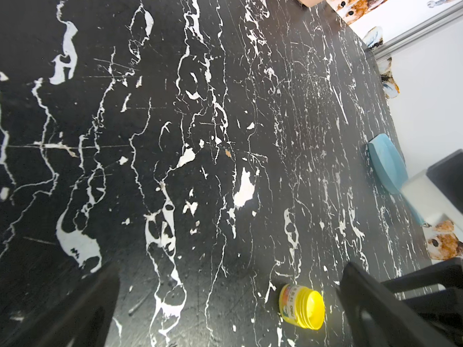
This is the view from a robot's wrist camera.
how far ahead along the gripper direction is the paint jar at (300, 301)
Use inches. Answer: Approximately 2.6 inches.
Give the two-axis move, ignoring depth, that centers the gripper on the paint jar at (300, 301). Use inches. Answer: Right by 2.6 inches, then down by 5.2 inches.
